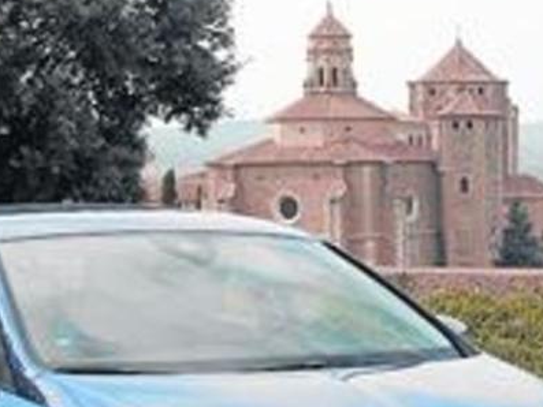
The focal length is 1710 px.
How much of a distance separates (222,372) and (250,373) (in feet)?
0.27

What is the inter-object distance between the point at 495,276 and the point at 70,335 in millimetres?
25843

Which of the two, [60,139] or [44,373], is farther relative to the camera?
[60,139]

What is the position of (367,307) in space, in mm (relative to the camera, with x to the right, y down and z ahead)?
(321, 351, 5717)

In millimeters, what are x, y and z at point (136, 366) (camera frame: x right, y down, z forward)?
(-388, 470, 4928)

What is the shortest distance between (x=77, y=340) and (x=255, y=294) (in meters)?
0.71

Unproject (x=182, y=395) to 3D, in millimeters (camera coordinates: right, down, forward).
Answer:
(-240, 519, 4623)

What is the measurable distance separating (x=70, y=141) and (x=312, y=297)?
66.1 ft

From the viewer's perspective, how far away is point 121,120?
2710 centimetres

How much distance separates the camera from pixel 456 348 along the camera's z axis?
5.55m

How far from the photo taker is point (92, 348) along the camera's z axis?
198 inches

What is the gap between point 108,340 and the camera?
5091 mm

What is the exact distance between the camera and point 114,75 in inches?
1028

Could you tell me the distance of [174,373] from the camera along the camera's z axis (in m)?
4.87

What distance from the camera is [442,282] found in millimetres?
30664

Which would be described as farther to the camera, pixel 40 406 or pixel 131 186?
pixel 131 186

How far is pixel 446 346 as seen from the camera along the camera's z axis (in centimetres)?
555

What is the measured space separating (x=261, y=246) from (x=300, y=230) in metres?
0.45

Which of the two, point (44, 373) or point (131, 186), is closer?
point (44, 373)

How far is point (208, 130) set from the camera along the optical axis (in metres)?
28.5

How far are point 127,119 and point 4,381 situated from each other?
22.3m
